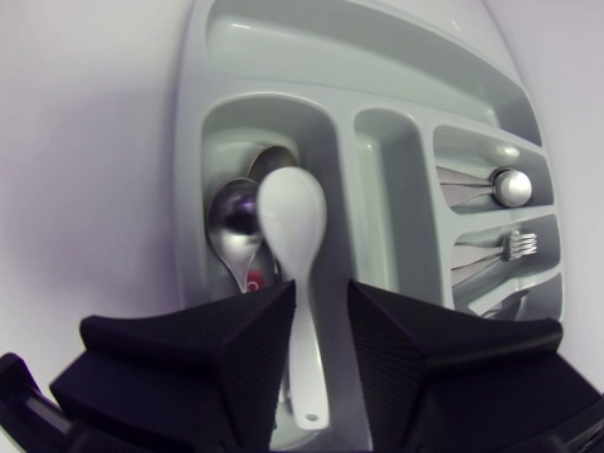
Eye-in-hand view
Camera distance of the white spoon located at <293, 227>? 4.7 in
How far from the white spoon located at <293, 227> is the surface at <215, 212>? 1.3 in
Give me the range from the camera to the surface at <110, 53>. 4.3 in
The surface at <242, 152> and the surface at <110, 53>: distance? 4.0 in
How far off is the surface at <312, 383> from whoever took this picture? 4.7 in
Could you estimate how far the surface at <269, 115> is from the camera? 4.8 in
